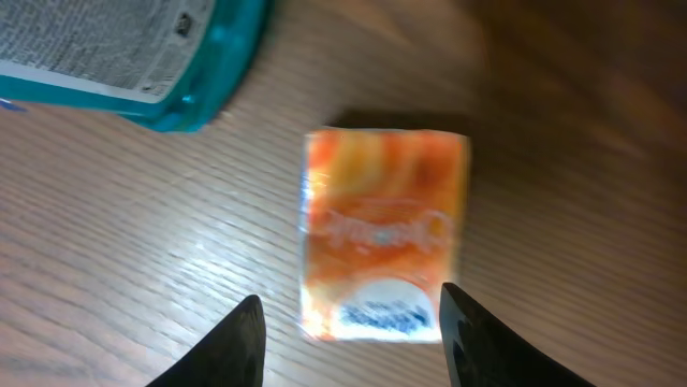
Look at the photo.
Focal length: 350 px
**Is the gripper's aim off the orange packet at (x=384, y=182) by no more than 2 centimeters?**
No

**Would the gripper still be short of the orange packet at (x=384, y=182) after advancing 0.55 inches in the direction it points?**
Yes

